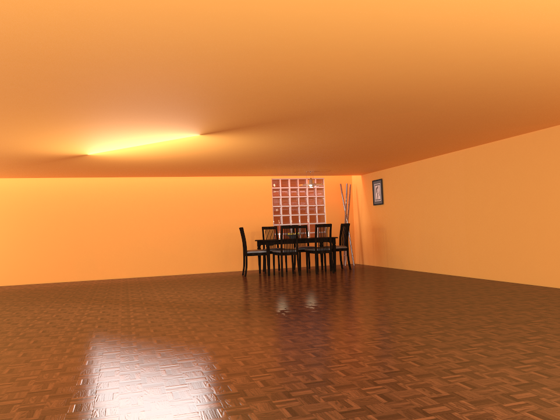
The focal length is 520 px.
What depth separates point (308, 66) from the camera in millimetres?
3109

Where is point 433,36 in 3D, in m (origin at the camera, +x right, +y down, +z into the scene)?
(0.80, -0.91, 2.68)

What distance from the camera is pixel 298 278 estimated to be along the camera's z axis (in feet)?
25.0

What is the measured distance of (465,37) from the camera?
272cm

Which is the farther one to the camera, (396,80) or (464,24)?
(396,80)

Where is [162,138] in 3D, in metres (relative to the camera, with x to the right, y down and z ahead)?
(-1.20, -0.73, 5.28)

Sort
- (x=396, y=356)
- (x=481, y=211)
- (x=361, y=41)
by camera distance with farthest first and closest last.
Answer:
(x=481, y=211) → (x=396, y=356) → (x=361, y=41)

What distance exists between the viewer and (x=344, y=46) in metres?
2.79

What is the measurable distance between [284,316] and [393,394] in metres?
2.19

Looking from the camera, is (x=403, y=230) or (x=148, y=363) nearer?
(x=148, y=363)

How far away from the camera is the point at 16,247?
8502 mm

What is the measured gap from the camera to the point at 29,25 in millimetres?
2360

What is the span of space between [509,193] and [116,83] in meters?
4.74

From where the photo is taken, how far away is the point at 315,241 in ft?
27.2

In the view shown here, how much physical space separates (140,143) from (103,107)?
1.62m

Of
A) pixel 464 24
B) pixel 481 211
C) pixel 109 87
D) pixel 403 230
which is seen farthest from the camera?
pixel 403 230

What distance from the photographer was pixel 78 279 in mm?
8759

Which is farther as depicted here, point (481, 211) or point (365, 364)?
point (481, 211)

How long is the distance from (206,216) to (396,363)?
6995mm

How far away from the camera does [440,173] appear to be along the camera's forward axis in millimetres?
7427

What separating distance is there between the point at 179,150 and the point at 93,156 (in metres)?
1.09

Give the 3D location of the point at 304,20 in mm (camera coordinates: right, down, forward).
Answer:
(113, -891, 2410)

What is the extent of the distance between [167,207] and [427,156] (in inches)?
180
